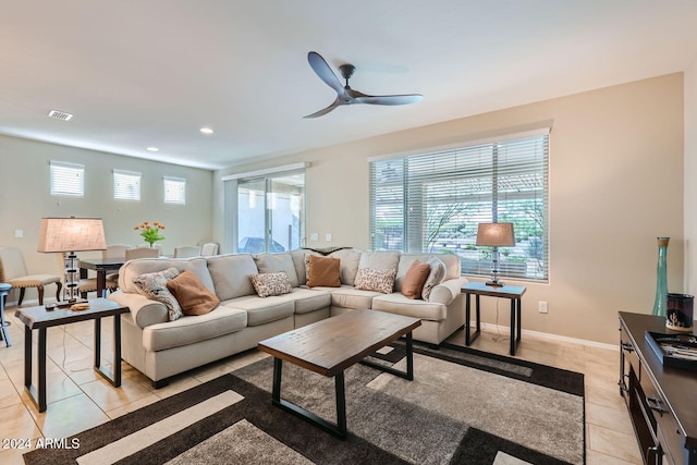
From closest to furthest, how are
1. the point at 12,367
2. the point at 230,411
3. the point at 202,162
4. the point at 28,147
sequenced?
the point at 230,411
the point at 12,367
the point at 28,147
the point at 202,162

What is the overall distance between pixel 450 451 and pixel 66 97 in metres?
4.68

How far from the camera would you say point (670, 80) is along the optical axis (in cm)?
288

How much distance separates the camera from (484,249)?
3939 mm

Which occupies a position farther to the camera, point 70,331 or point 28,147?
point 28,147

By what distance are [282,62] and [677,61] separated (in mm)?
3320

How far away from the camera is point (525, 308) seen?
11.9 ft

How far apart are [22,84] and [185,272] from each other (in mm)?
2409

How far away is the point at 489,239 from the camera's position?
3.32 metres

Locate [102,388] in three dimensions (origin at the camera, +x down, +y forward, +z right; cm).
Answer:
(117, 238, -184)

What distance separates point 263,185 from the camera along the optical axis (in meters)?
6.46

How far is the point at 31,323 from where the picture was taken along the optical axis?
2.08m

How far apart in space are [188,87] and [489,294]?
362cm

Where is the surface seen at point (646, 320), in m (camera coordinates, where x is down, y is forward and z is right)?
(0.57, 2.07, 1.94)

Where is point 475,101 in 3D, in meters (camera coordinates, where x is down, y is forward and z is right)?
(-1.45, 3.53, 1.41)

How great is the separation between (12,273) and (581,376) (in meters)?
6.93

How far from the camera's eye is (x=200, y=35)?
2.29 metres

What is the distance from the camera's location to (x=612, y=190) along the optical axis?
3154 mm

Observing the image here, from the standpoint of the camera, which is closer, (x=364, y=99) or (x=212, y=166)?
(x=364, y=99)

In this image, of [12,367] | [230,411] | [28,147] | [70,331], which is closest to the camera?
[230,411]

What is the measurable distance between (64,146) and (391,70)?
18.5 ft

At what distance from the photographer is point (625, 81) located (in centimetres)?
303

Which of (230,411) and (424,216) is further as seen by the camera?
(424,216)
